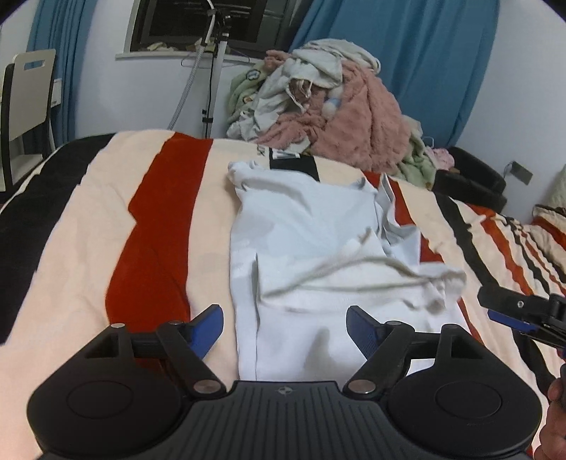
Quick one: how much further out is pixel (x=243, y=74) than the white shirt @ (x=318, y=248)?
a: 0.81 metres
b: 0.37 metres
a
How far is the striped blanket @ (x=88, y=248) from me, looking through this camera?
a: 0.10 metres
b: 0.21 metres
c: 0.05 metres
b
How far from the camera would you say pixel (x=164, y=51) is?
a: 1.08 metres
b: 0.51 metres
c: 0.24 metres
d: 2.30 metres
a
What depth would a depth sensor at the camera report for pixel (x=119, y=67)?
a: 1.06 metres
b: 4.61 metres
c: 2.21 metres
a
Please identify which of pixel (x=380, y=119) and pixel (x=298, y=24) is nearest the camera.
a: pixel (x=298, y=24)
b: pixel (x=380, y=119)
b
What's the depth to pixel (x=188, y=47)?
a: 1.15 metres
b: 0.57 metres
a
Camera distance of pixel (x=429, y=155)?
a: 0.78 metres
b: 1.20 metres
b
